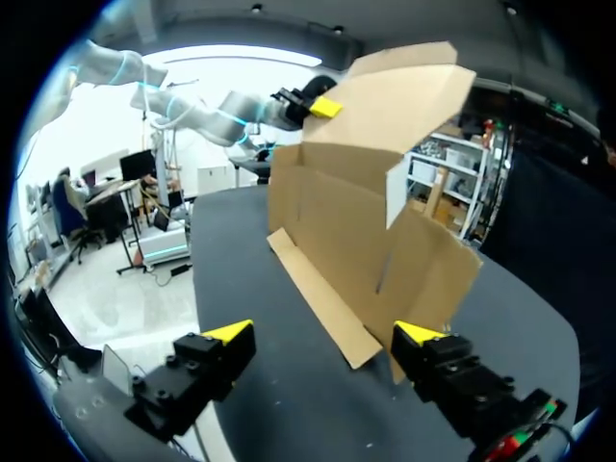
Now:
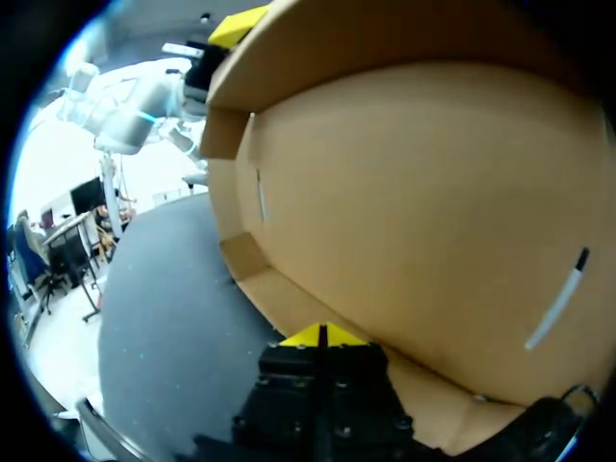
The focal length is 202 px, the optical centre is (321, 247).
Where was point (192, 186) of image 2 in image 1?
[237, 167]
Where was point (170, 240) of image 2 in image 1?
[235, 224]
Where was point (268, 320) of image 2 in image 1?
[290, 274]
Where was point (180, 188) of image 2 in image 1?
[225, 166]
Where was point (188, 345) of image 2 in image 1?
[252, 279]
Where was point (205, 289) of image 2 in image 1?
[261, 257]
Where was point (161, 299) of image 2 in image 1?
[235, 259]
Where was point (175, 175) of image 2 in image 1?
[222, 154]
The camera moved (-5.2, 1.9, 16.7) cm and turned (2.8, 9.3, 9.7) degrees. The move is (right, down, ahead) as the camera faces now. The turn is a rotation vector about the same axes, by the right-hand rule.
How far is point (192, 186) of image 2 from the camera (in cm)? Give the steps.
Match in image 1: (237, 167)
Lens distortion: too large to triangulate
Estimated depth: about 177.8 cm
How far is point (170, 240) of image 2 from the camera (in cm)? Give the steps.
Match in image 1: (235, 224)
Lens distortion: too large to triangulate
Estimated depth: about 24.1 cm
